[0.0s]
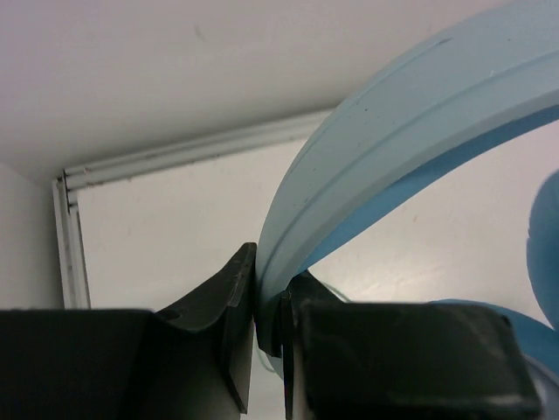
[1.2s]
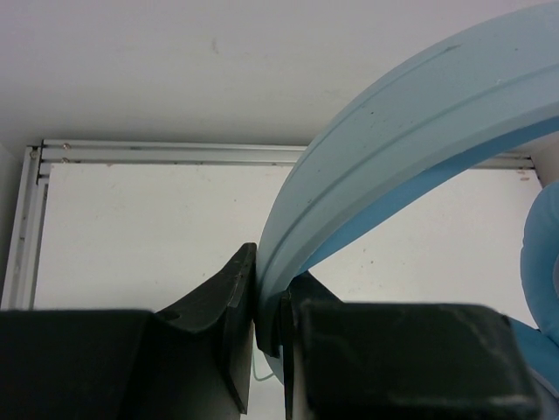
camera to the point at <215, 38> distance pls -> 48.8 centimetres
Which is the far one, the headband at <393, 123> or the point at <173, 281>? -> The point at <173, 281>
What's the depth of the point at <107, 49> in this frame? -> 47.9 centimetres
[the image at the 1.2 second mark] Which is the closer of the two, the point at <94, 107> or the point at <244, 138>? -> The point at <94, 107>
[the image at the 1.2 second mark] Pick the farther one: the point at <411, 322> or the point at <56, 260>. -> The point at <56, 260>
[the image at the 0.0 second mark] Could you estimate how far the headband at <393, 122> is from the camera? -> 7.5 centimetres
